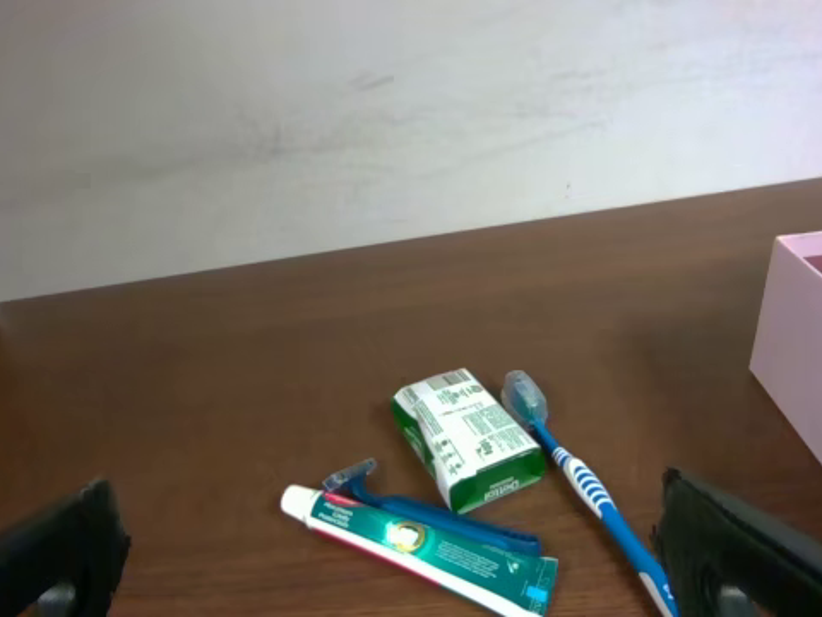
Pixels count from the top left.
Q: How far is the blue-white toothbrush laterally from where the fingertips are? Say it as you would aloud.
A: three inches to the right
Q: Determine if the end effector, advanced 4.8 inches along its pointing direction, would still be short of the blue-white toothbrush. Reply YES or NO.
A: YES
